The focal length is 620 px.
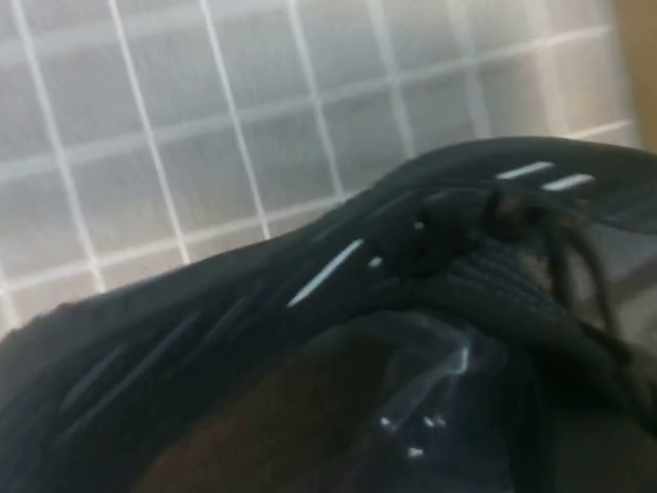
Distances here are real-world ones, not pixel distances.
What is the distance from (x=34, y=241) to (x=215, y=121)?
0.314ft

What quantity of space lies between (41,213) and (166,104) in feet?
0.240

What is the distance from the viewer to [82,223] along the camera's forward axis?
276 mm

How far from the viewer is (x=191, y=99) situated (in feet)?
0.932

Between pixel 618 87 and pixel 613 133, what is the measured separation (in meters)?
0.023

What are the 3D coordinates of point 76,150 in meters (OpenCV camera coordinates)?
(-0.108, -0.046, 0.276)

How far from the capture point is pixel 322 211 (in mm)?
296

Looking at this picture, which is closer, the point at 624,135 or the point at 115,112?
the point at 115,112

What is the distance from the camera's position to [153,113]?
281mm

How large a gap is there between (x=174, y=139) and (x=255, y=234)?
57mm

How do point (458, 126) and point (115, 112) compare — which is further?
point (458, 126)

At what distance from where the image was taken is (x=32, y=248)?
0.272 metres

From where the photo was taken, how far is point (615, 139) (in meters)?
0.323

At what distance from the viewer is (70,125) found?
275mm

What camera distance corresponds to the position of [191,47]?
0.931 ft

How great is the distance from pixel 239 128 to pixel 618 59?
0.638 ft

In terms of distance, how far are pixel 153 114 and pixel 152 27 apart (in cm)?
3.9

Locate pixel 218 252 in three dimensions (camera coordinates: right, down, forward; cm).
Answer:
(-4.7, -0.1, 28.7)

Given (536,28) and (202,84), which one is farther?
(536,28)

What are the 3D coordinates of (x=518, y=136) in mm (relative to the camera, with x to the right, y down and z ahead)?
(100, -59, 313)

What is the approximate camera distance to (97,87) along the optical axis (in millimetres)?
277
